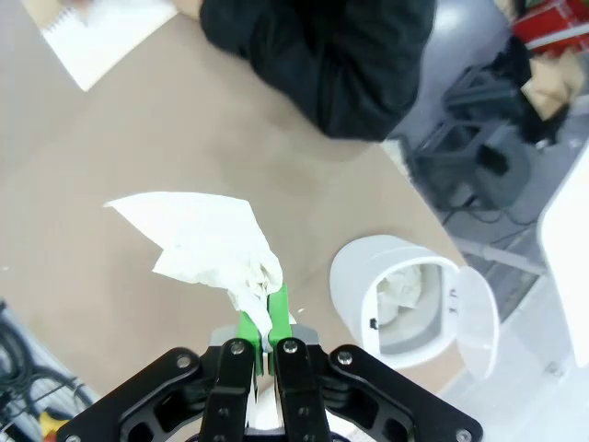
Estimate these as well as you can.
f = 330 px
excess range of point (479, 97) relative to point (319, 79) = 0.78 m.
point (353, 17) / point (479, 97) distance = 1.14 m.
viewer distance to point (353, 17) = 0.29 m.
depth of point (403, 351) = 0.37 m.
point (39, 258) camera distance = 0.39 m.
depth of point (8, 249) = 0.38 m.
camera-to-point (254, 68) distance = 0.39 m.
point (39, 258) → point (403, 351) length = 0.52 m.
